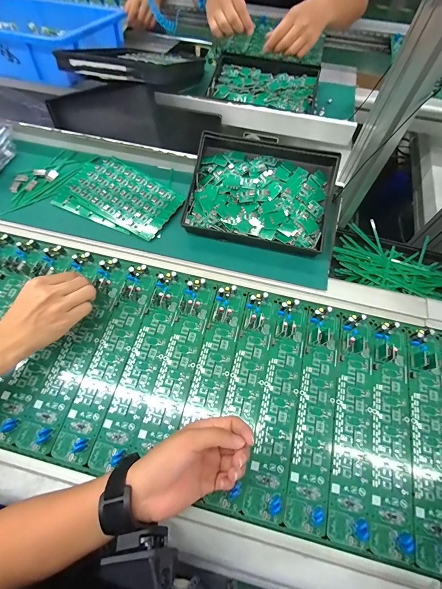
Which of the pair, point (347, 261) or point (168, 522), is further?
point (347, 261)

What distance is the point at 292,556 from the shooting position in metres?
0.301

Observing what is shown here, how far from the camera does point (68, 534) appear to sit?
26.6cm

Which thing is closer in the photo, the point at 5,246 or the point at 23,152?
the point at 5,246

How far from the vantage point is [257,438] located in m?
0.360

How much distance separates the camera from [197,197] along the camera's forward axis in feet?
1.528

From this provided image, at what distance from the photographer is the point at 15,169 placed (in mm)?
538

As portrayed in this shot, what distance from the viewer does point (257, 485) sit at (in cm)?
33.8

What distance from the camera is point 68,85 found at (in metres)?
0.553

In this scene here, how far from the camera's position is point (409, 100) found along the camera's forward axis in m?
0.373

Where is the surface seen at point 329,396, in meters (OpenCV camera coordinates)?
(0.144, 0.136, 0.381)

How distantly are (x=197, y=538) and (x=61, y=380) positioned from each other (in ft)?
0.830

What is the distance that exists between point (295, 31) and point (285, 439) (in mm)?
790

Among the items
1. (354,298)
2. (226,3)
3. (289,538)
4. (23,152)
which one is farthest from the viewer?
(226,3)

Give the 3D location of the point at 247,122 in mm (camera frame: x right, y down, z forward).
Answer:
(55, -355, 589)

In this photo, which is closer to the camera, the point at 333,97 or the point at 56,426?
the point at 56,426

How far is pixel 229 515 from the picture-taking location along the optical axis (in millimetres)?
326

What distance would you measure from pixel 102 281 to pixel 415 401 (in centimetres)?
47.6

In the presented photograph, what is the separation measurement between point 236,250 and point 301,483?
335 mm

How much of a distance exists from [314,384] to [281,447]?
9.2cm

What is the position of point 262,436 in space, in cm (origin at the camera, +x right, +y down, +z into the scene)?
(5.2, 18.0, 36.1)

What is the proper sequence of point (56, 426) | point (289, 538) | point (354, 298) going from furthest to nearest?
1. point (354, 298)
2. point (56, 426)
3. point (289, 538)

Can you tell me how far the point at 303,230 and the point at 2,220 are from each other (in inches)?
20.10
